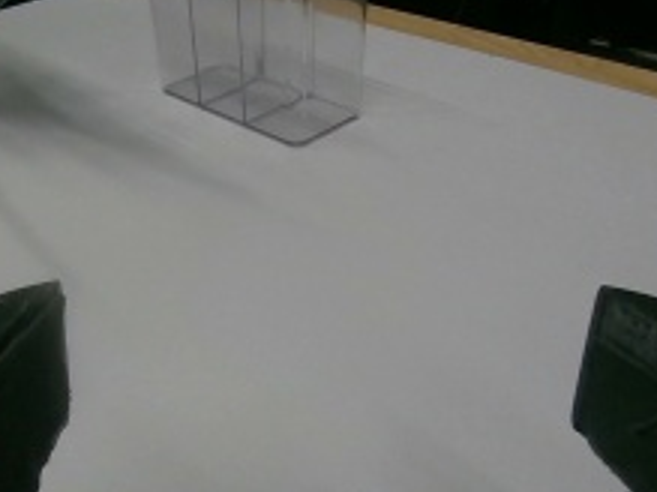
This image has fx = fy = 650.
**Out of the spot at (301, 208) and the spot at (430, 76), which one is the farther away?**
Between the spot at (301, 208) and the spot at (430, 76), the one lying at greater depth is the spot at (430, 76).

**What's the camera's distance to the spot at (403, 187)? Answer in metres.**
The spot at (403, 187) sits 0.339 m from the camera.

**Depth-wise, how much farther is the spot at (211, 70) than the spot at (256, 313)? Answer in metres.**
Along the viewing axis, the spot at (211, 70) lies beyond the spot at (256, 313) by 0.129 m.

**I need to know: is the spot at (514, 334) over 0.1 m from the camera? Reply YES or NO.**
YES

**please estimate depth for the spot at (634, 238)
Answer in metres.**
The spot at (634, 238) appears at a camera distance of 0.306 m.

